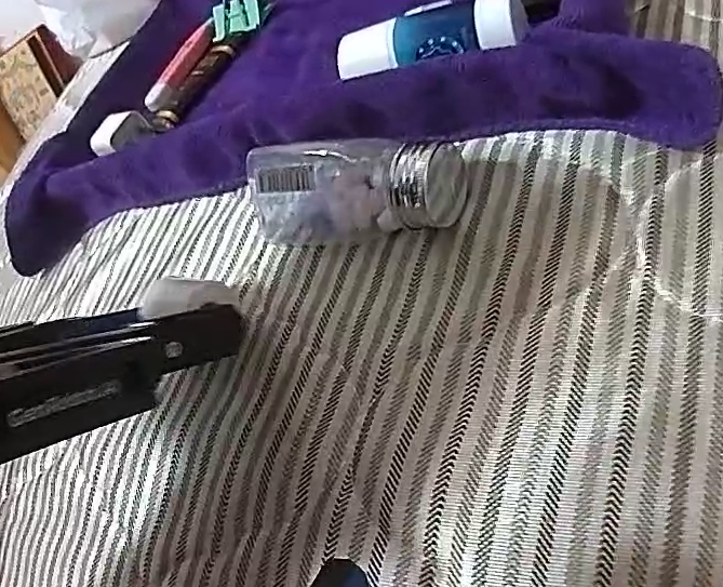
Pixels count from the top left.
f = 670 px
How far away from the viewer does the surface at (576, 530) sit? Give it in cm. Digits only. 15.4
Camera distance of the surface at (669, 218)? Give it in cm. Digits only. 19.5
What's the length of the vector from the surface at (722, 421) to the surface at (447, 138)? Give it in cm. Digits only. 15.4
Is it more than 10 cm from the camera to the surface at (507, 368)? Yes.
